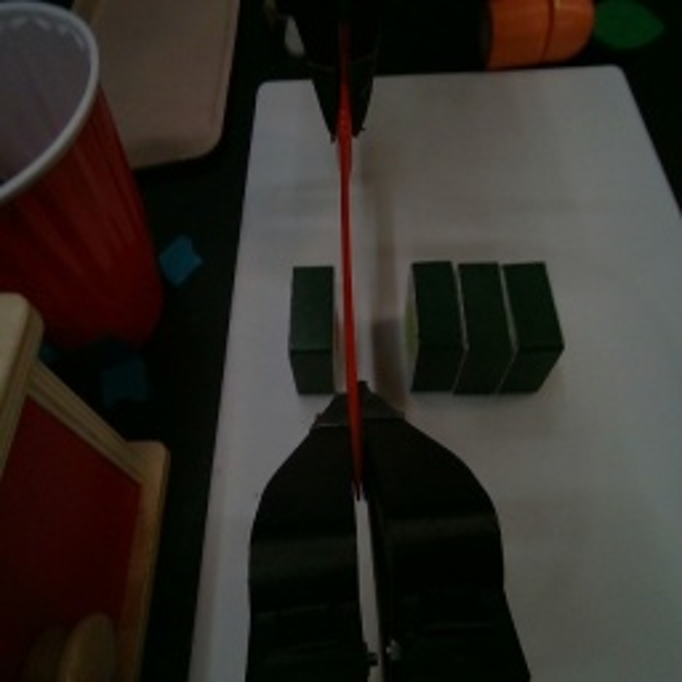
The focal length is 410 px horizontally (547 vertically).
Prompt: What's the z-distance of the point at <507, 411> from the camera in cm?
Response: Approximately 20.7 centimeters.

Prompt: Depth estimate for the point at <235, 496>, please. Give it in cm.
Response: Somewhere near 20.0 centimeters.

Prompt: what depth is the point at <542, 339> at
Give it in cm.
Response: About 17.5 centimeters from the camera.

Prompt: dist the point at <235, 496> to the point at <376, 283> in cm?
Response: 11.7 centimeters or so.

Prompt: Estimate how far from the lens the point at <376, 283> is. Give it in cm.
Response: Close to 24.0 centimeters.

Prompt: which is deeper the point at <651, 321> or the point at <603, 547>
Response: The point at <651, 321> is deeper.

